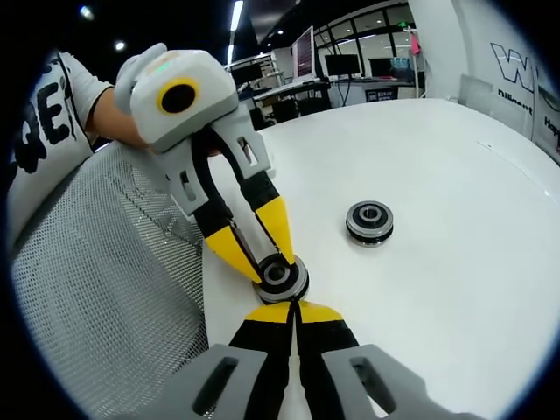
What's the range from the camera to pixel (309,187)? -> 23.3 centimeters
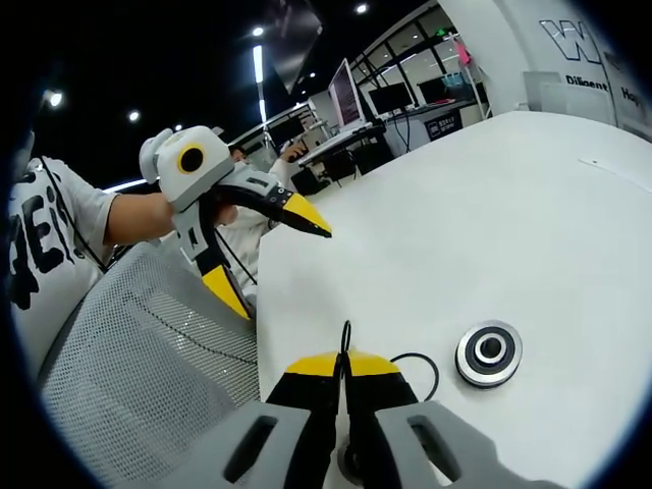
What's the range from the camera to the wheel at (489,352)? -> 8.7 centimeters
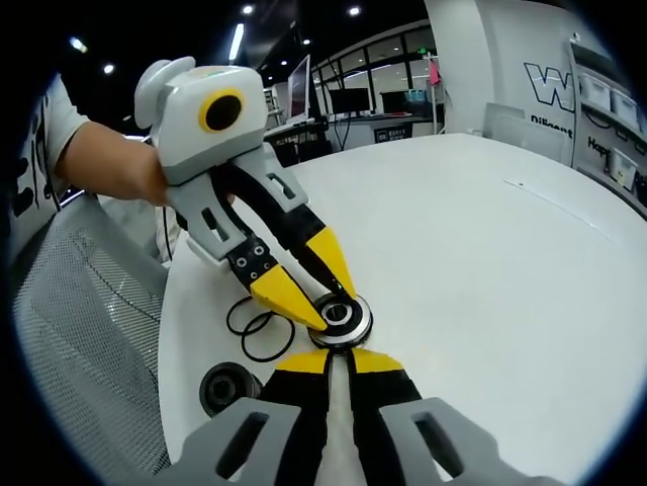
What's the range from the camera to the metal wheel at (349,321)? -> 12.1 centimeters
